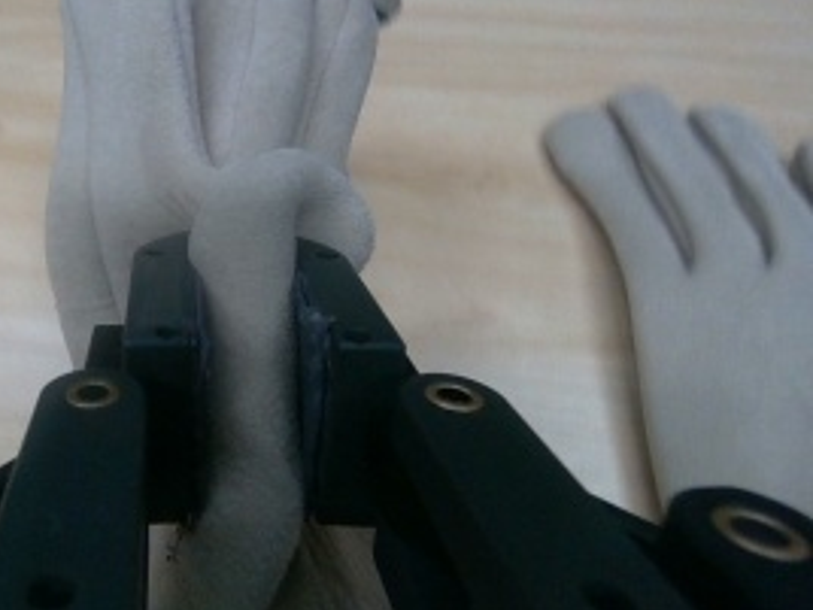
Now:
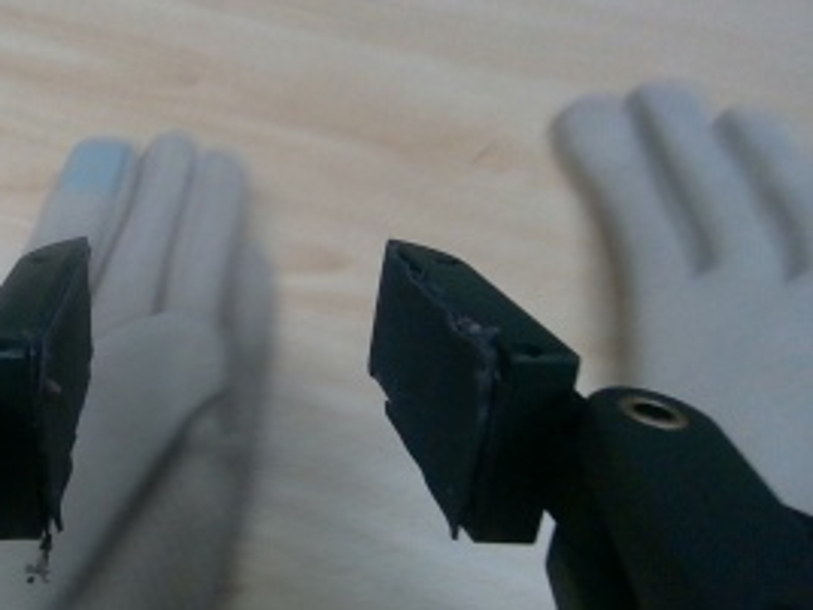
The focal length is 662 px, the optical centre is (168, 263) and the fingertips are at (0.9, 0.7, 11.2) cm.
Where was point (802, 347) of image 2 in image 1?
[781, 326]
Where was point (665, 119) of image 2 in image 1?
[637, 123]
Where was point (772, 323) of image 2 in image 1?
[753, 308]
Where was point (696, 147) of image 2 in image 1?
[668, 147]
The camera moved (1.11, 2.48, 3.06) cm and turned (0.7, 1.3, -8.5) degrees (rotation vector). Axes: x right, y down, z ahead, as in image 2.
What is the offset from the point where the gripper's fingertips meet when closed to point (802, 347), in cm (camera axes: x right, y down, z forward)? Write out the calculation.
In image 1: (781, 326)
Lens distortion: small
With the camera's turn undone = (781, 326) rotated by (-0.7, -1.3, 8.5) degrees = (739, 420)
Disparity in y = 420 - 347 = 73 px
Pixels from centre = 420 - 263 = 157 px
Depth = (focal length * move down - pixels from centre * move ahead) / disparity = (662 * 2.48 - 157 * 3.06) / 73 = (1641.76 - 480.42) / 73 = 1161.34 / 73 = 15.9 cm
Right of the camera ~ 15.4 cm
Down from the camera ~ 2.0 cm
From the fingertips = (right, down, depth) - fingertips = (15.4, 2.0, 15.9) - (0.9, 0.7, 11.2) = (14.5, 1.3, 4.7) cm
If I closed now, would that point be between the fingertips? no
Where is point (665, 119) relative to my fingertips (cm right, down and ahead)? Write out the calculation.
In image 1: (637, 123)
Lens distortion: small
With the camera's turn undone = (637, 123) rotated by (-0.7, -1.3, 8.5) degrees = (629, 202)
Disparity in y = 202 - 119 = 83 px
Pixels from centre = 202 - 263 = -61 px
Depth = (focal length * move down - pixels from centre * move ahead) / disparity = (662 * 2.48 - (-61) * 3.06) / 83 = (1641.76 - (-186.66)) / 83 = 1828.42 / 83 = 22.0 cm
Right of the camera ~ 16.7 cm
Down from the camera ~ -4.8 cm
From the fingertips = (right, down, depth) - fingertips = (16.7, -4.8, 22.0) - (0.9, 0.7, 11.2) = (15.8, -5.5, 10.8) cm
If I closed now, would that point be between the fingertips? no
